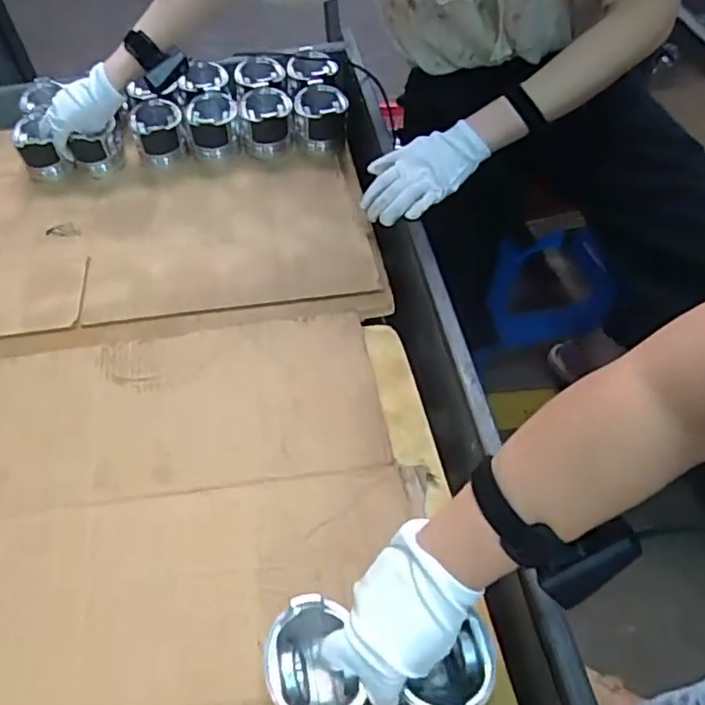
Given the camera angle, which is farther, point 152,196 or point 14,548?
point 152,196

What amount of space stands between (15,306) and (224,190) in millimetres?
352

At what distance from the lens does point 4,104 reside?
3.105 feet

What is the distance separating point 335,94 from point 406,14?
0.565 feet

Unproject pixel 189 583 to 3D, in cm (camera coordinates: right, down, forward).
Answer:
(-16.5, 22.5, 60.1)

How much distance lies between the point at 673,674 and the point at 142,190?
1.23 metres

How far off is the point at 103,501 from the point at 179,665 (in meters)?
0.18

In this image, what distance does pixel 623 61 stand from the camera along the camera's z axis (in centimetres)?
75.1

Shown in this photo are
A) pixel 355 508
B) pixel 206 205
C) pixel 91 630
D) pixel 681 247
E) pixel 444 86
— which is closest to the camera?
pixel 91 630

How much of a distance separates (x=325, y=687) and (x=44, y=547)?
307mm

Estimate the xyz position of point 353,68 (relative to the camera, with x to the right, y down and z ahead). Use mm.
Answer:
(2, -486, 954)

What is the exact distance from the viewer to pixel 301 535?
2.092 ft

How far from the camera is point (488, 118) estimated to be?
2.646ft

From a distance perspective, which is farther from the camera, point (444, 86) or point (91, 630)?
point (444, 86)

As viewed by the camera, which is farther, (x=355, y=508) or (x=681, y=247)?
(x=681, y=247)

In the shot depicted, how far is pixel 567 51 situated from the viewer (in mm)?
773

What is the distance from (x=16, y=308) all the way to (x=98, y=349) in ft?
0.48

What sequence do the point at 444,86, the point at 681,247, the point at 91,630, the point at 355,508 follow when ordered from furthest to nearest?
the point at 681,247
the point at 444,86
the point at 355,508
the point at 91,630

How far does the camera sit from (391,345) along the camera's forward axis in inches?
29.84

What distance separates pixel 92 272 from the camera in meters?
0.79

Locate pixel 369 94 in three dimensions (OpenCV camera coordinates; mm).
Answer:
(28, -436, 953)

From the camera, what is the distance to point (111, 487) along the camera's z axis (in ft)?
2.11

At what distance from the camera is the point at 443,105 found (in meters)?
1.02
